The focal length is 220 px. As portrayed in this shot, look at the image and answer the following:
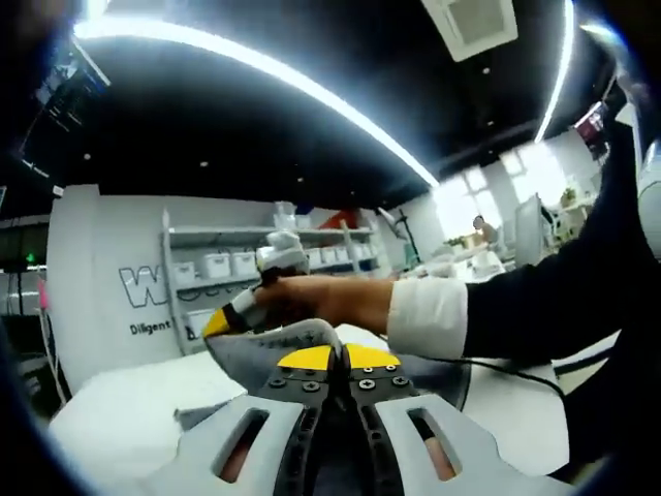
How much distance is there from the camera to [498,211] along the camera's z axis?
4191mm

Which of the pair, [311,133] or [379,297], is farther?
[311,133]

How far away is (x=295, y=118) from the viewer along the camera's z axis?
2236 millimetres

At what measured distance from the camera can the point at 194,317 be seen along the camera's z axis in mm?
1891

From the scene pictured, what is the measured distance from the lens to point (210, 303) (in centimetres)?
241.0

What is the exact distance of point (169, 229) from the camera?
1755 millimetres

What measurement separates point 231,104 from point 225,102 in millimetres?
77

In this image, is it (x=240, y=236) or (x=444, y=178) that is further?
(x=444, y=178)

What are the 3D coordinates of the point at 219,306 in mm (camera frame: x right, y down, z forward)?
(-1490, 754, 2499)

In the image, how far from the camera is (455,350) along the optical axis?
187mm

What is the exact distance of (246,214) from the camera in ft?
11.02

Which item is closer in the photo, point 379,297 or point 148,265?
point 379,297

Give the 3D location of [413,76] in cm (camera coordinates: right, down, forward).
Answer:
(91.7, -198.0, 184.2)

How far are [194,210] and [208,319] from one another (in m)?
1.59

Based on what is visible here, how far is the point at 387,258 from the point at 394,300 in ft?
18.25

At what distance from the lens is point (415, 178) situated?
481.6 cm

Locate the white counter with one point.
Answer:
(114,413)

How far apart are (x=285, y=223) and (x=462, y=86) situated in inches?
125.34
